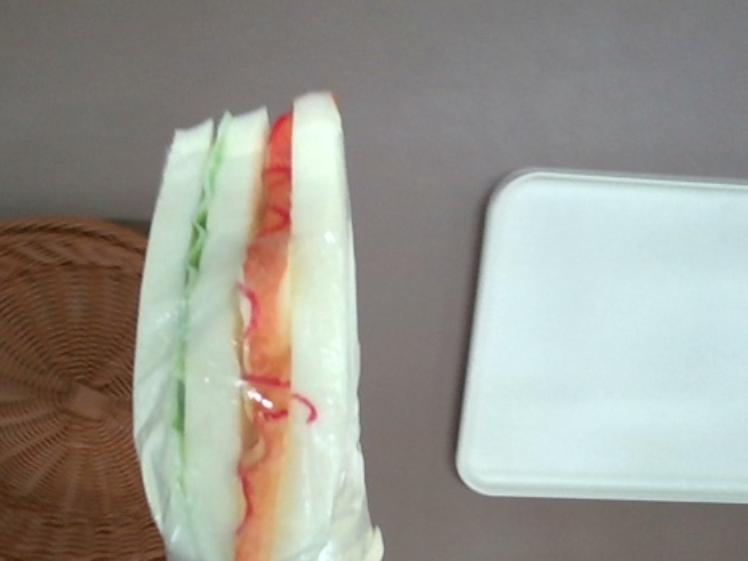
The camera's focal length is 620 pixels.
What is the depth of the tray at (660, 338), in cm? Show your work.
Real size ≈ 27.2 cm
Opposite edges: (645, 499), (654, 179)
Size in pixels = √((654 − 645)² + (499 − 179)²) = 320 px
Distance from the camera = focal length × real size / size in pixels = 620 × 27.2 / 320 = 52.7 cm
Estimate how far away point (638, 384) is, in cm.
50.8
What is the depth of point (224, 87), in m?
0.433
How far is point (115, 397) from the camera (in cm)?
48.5
